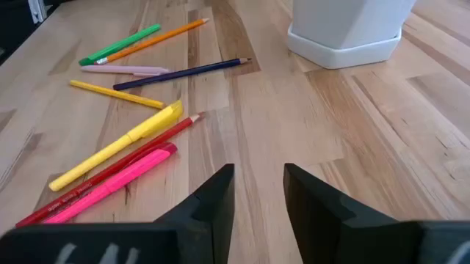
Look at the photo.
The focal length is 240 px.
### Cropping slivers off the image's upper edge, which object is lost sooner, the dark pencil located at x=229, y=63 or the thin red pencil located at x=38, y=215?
the dark pencil

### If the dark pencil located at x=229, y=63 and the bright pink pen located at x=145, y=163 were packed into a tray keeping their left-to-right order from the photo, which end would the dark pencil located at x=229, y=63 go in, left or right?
right

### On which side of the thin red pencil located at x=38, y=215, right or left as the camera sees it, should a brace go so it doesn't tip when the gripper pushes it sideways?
left

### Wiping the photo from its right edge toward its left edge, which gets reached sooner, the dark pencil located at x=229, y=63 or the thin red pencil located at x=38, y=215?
the dark pencil

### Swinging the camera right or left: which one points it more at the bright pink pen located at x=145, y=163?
left

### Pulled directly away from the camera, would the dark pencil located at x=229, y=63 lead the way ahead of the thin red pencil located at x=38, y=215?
yes

